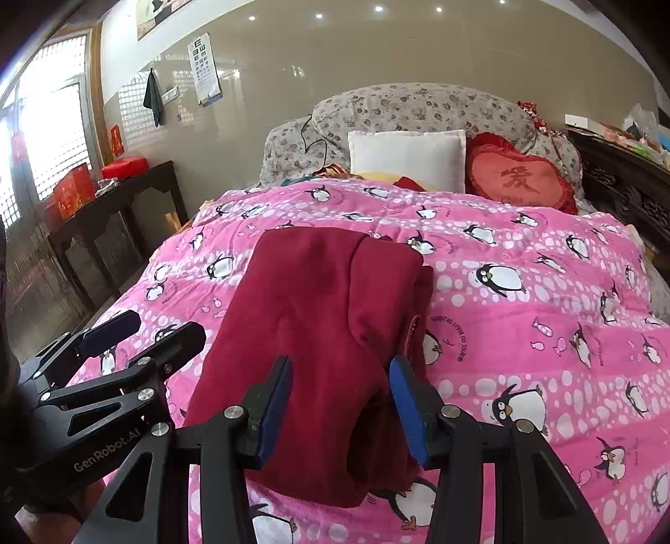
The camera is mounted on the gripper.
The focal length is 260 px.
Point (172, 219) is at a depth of 1692 millimetres.
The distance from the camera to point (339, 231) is 275 millimetres.
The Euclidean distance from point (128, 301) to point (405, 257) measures 484 millimetres.
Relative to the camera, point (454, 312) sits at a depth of 235 millimetres.
